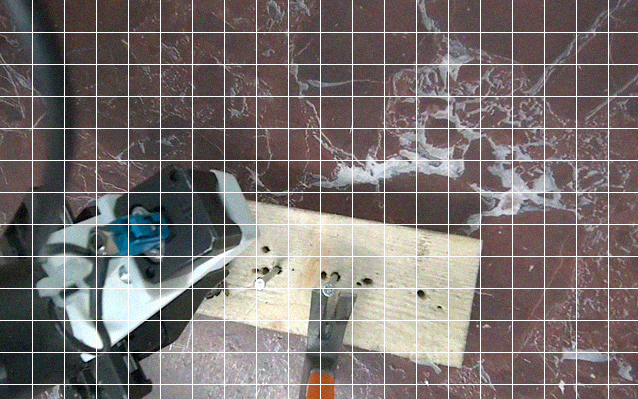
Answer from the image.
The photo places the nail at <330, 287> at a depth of 9.4 inches.
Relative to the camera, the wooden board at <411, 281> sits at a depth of 10.1 inches.
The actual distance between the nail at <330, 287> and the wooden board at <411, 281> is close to 2.2 inches.
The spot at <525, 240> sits 11.2 inches from the camera.
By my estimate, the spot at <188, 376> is 12.5 inches from the camera.
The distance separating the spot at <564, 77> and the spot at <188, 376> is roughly 14.0 inches.
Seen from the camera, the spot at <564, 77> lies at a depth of 11.2 inches.
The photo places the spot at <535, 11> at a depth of 11.3 inches.
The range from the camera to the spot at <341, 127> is 12.0 inches.
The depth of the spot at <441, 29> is 11.7 inches.
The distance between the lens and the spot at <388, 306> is 10.2 inches.
